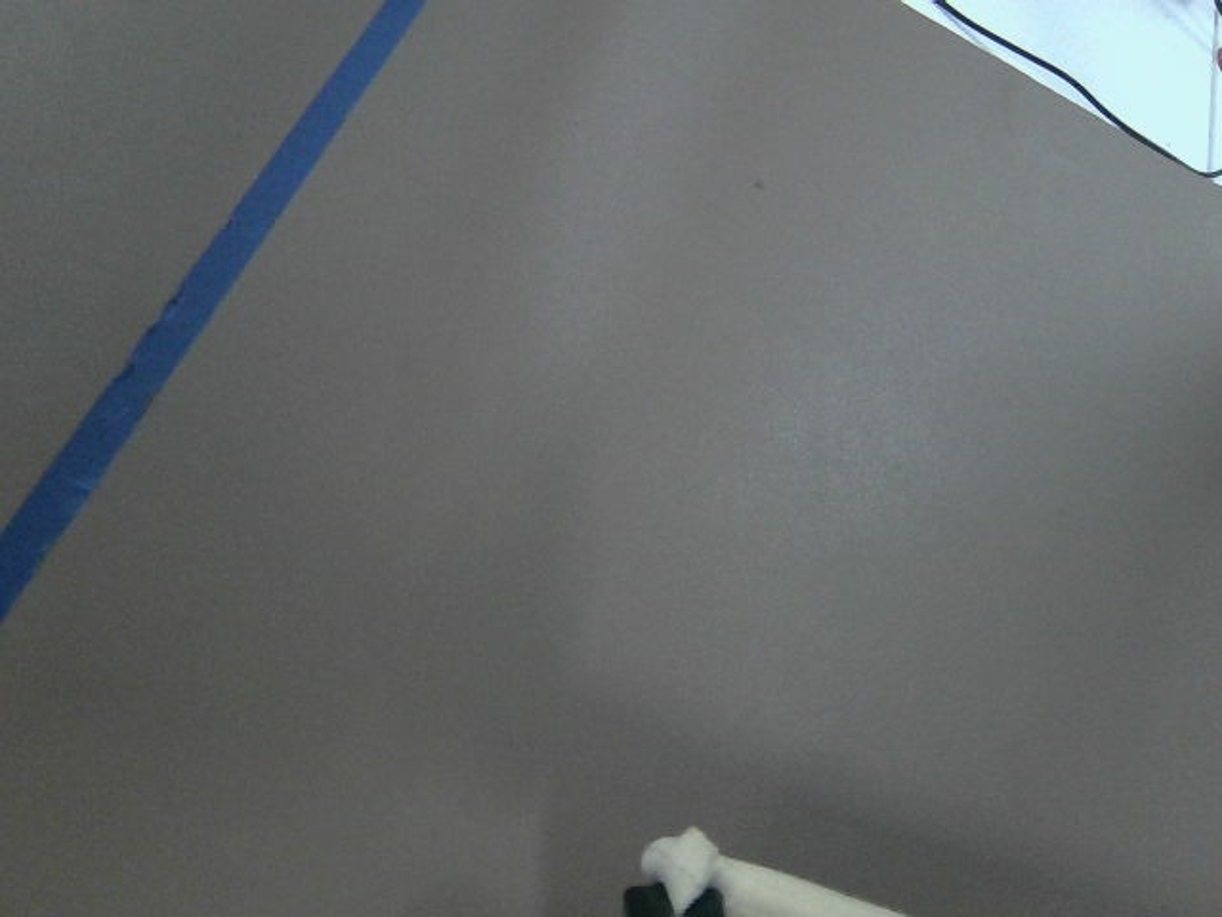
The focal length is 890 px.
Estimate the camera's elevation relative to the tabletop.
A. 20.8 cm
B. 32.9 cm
A.
